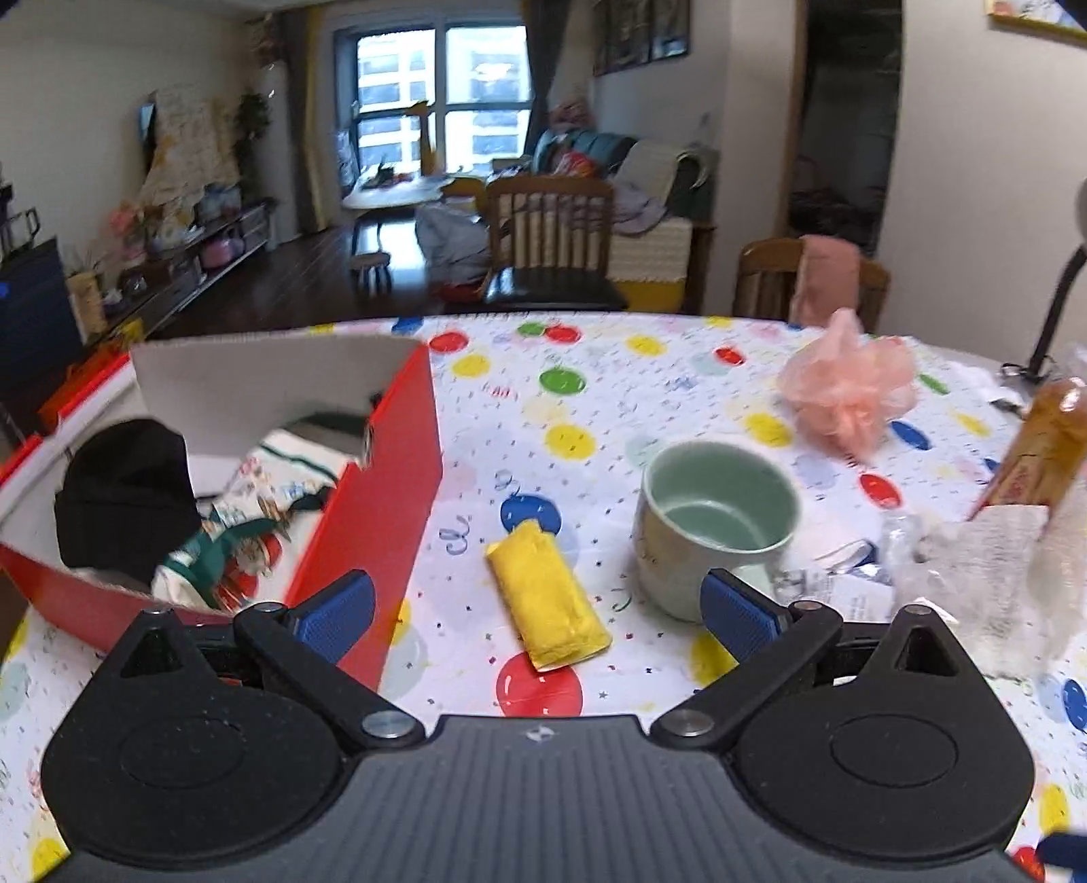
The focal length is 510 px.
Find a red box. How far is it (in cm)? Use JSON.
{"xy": [381, 476], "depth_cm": 24.3}
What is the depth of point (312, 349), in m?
0.315
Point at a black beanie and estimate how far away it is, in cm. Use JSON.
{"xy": [126, 500], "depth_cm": 25.4}
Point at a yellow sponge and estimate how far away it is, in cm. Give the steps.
Position in the image: (547, 598)
Edges: (509, 617), (577, 578)
Size in pixels = sqrt((577 - 509)^2 + (617 - 578)^2) = 78 px
Actual size ≈ 4.2 cm
Distance = focal length * actual size / size in pixels = 510 * 4.2 / 78 = 27.5 cm
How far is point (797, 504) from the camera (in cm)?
23.7
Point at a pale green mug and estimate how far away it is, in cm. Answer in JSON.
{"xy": [714, 517], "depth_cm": 29.2}
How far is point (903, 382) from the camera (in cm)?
35.4
